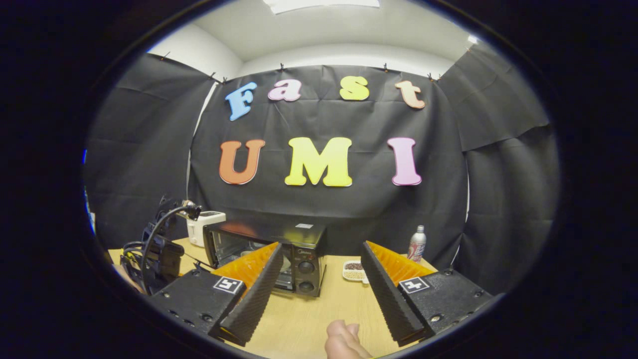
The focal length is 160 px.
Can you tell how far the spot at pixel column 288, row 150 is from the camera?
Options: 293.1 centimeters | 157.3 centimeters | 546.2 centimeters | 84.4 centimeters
84.4 centimeters
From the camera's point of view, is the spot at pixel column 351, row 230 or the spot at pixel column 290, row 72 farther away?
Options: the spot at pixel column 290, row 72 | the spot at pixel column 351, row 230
the spot at pixel column 290, row 72
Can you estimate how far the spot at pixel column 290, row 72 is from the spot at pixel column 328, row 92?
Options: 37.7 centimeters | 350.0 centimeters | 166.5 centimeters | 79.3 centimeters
37.7 centimeters
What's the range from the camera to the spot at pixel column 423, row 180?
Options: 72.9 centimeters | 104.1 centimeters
72.9 centimeters
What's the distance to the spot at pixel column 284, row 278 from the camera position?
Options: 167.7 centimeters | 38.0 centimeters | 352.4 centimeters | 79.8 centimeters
38.0 centimeters
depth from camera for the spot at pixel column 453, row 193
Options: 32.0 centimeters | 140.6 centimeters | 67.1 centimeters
67.1 centimeters
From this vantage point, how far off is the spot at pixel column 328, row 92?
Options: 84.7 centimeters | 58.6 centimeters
84.7 centimeters
